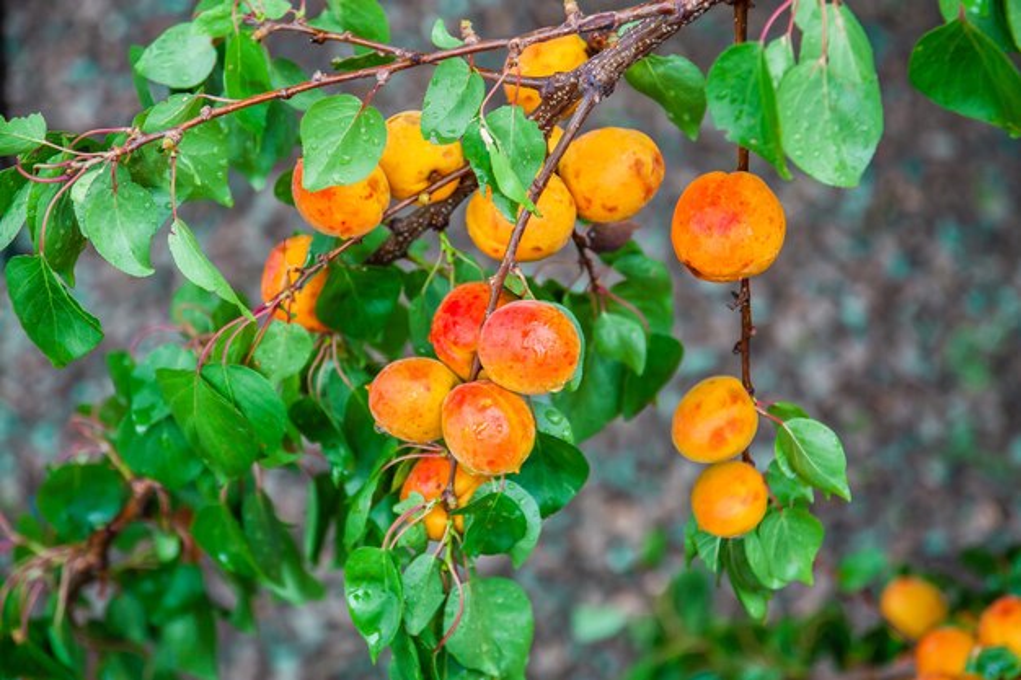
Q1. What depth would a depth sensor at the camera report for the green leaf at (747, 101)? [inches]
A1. 26.2in

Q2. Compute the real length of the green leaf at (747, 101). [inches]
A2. 2.2in

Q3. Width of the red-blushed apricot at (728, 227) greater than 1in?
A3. yes

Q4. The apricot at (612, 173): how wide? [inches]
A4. 1.7in

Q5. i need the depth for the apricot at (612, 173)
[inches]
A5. 30.6in

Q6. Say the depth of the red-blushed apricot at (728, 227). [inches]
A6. 29.2in

